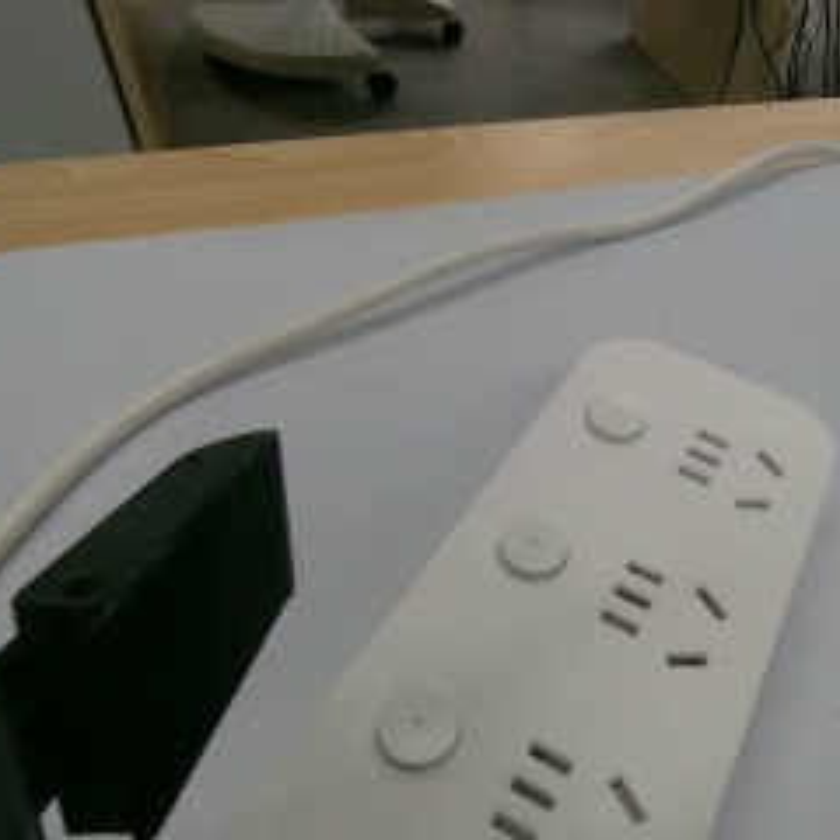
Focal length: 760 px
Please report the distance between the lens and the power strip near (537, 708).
0.134 m
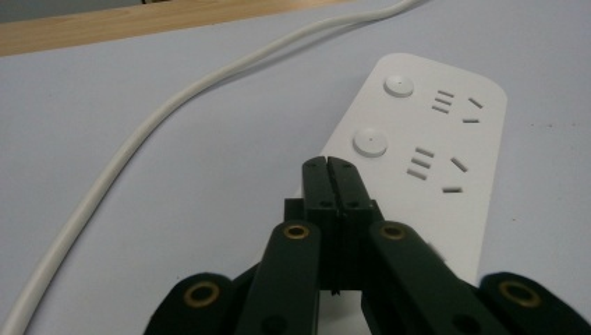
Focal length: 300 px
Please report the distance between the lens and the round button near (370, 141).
0.128 m
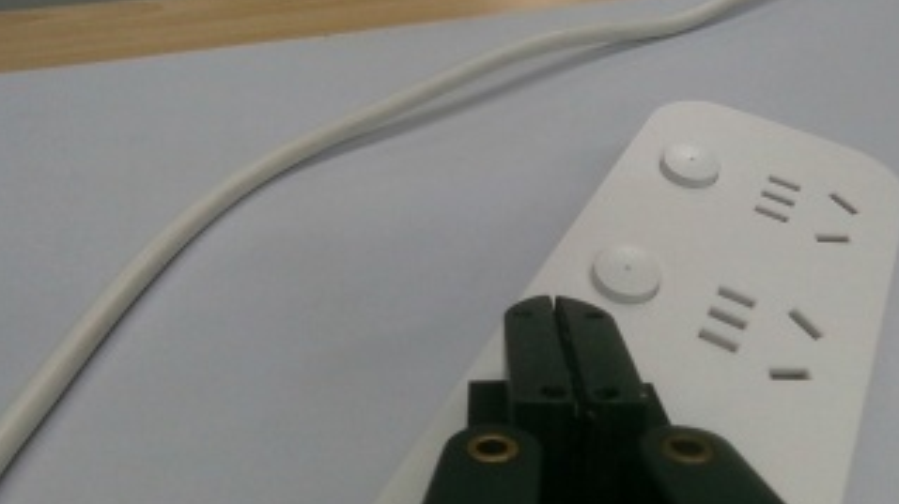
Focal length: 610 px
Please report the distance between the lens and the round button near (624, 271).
0.128 m
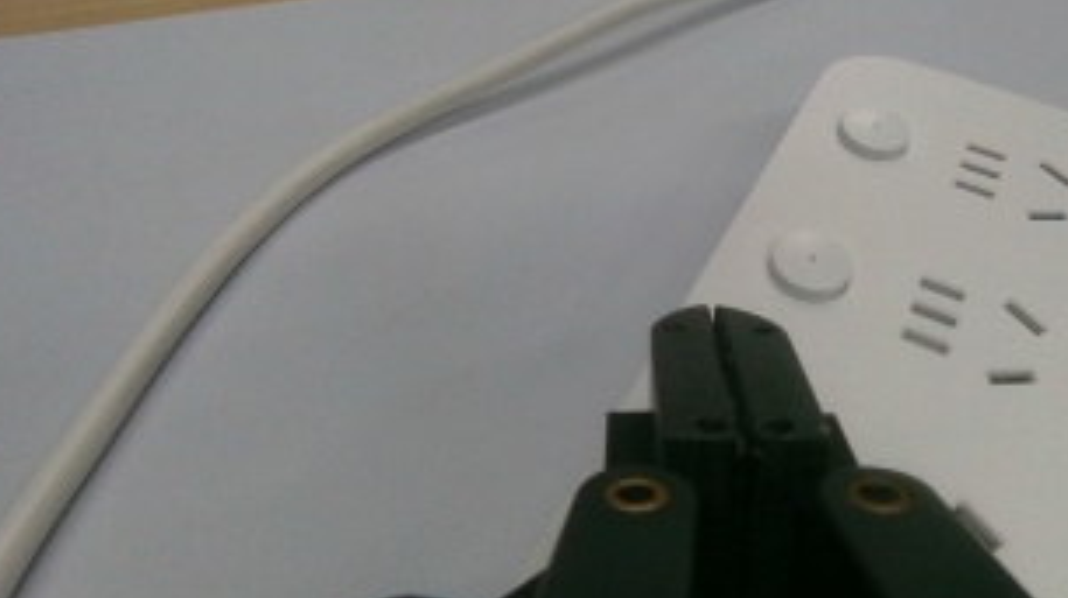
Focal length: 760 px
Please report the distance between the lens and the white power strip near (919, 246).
0.138 m
